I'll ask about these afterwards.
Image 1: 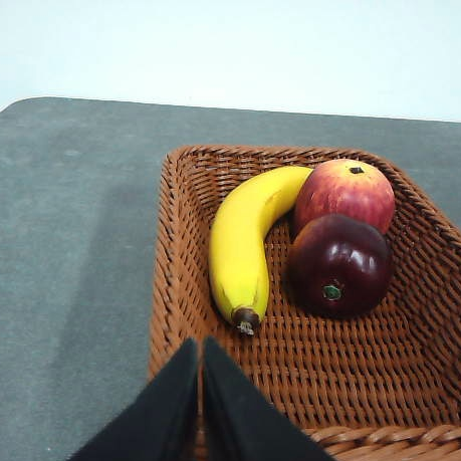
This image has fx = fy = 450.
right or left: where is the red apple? right
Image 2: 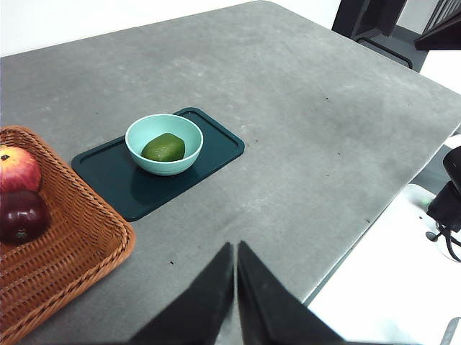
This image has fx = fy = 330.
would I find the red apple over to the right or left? left
